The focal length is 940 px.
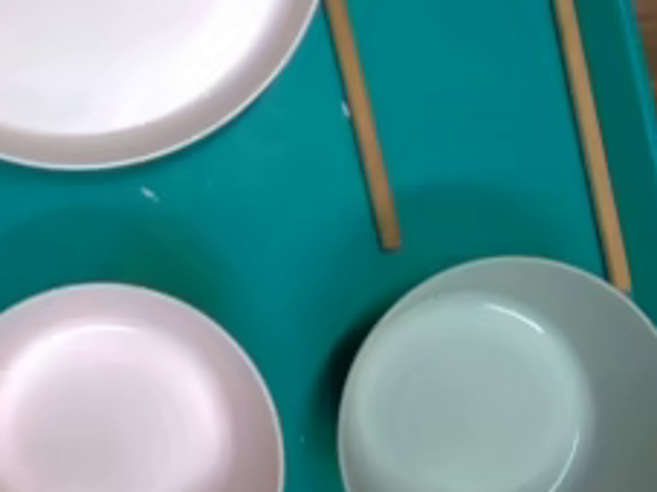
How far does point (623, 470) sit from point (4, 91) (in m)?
0.26

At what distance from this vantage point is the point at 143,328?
1.065ft

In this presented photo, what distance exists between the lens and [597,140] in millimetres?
388

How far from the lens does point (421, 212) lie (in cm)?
37.7

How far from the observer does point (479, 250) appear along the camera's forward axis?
380 mm

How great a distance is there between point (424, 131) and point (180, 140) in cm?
9.8

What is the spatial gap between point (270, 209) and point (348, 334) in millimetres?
56

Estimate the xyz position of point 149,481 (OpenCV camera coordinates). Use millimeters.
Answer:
(-66, 87, 339)

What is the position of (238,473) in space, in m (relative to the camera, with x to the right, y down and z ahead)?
(-0.033, 0.081, 0.336)

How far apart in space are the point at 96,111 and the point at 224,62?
2.05 inches

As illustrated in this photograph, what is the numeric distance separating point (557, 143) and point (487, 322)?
7.6cm

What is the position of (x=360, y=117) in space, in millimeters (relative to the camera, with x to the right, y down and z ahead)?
(10, -49, 370)

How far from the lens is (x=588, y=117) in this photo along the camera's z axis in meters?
0.39

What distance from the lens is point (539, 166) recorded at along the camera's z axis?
388 millimetres

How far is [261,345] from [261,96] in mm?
96

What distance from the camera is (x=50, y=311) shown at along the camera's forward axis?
0.31 meters

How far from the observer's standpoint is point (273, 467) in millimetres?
324

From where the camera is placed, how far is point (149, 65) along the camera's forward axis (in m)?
0.35
